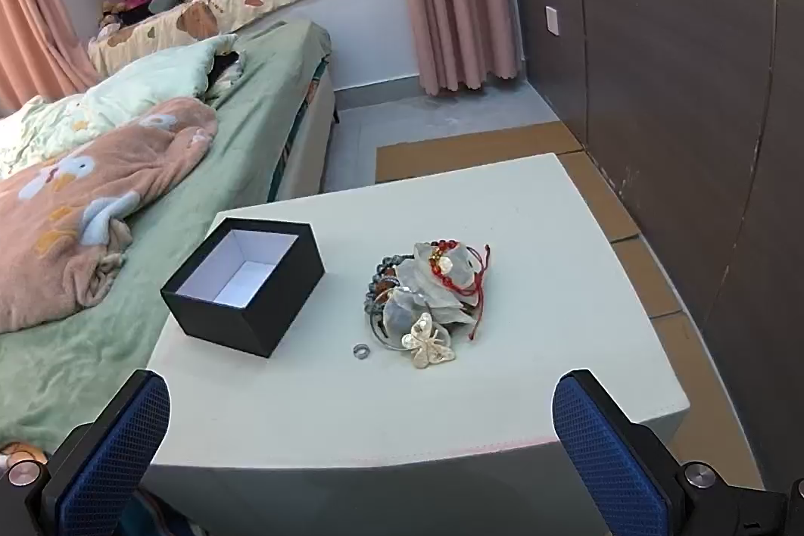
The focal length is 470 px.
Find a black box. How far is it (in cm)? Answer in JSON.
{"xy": [238, 252], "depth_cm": 48.6}
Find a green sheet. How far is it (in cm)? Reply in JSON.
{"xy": [37, 382], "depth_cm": 41.5}
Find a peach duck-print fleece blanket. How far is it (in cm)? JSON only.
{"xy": [32, 245], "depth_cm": 50.3}
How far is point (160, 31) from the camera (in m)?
1.77
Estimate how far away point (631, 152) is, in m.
0.96
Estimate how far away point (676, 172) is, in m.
0.76
